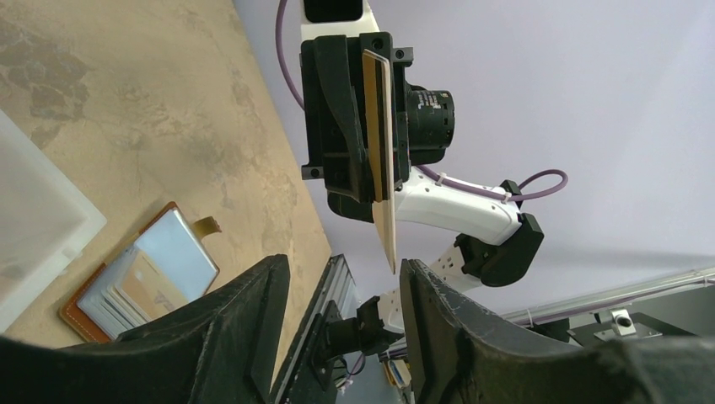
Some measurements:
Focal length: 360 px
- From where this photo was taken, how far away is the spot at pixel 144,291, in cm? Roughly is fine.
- About 31 cm
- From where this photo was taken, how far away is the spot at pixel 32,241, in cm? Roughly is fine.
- About 21 cm
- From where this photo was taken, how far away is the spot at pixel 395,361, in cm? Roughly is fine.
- About 101 cm
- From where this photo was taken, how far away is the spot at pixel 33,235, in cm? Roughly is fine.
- About 22 cm
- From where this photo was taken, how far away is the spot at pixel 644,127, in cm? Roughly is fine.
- About 79 cm
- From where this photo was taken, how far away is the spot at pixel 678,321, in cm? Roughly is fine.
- About 90 cm
